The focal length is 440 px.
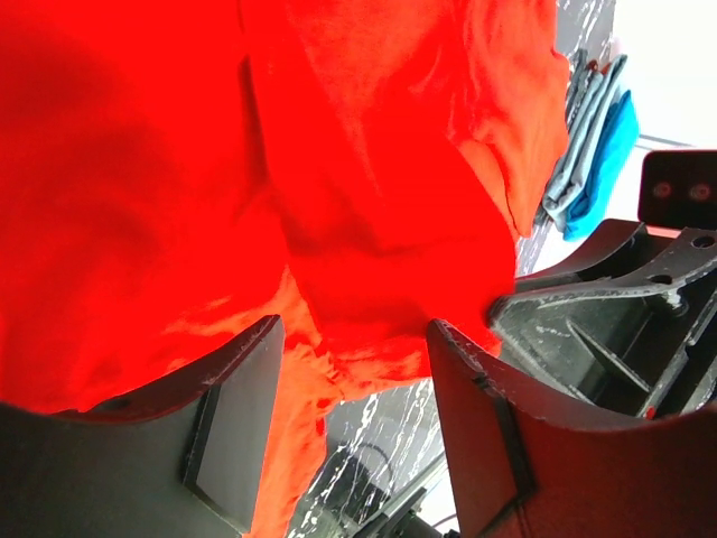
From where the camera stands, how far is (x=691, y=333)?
0.177m

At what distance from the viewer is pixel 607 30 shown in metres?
0.573

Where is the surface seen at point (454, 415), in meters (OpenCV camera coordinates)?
(0.025, 0.037, 0.114)

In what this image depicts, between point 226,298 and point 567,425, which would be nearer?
point 567,425

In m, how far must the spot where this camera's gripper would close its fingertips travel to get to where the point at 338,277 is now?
0.028

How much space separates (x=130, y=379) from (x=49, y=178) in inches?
2.77

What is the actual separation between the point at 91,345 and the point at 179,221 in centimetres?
4.4

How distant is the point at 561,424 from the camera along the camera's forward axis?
0.061 meters

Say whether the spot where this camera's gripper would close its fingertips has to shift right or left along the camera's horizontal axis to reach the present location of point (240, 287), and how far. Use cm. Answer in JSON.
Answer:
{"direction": "left", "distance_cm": 4.4}

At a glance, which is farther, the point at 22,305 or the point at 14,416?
the point at 22,305

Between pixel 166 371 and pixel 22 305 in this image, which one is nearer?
pixel 22 305

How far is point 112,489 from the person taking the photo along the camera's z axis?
0.056m

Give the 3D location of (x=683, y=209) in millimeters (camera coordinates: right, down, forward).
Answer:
(170, -34, 227)

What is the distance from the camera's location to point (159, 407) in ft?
0.237

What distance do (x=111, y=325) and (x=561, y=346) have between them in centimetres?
15.6

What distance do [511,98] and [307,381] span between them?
25.4 cm

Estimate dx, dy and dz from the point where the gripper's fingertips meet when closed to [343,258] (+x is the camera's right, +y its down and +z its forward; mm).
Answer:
(-5, -25, 18)

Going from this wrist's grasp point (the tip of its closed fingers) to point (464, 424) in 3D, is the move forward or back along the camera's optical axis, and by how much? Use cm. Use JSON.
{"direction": "back", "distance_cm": 4.7}

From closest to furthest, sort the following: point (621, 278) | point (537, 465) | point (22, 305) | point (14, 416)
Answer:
point (14, 416), point (537, 465), point (22, 305), point (621, 278)

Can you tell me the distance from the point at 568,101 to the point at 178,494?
60.2 cm

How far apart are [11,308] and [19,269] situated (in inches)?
0.40

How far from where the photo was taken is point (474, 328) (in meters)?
0.159

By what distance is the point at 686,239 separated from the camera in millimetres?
193

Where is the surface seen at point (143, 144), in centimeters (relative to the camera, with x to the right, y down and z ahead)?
(-5.8, -3.4, 11.6)

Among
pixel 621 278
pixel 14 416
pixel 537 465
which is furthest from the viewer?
pixel 621 278

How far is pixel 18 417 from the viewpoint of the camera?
0.040 m

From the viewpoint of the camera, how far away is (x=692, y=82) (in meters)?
0.635
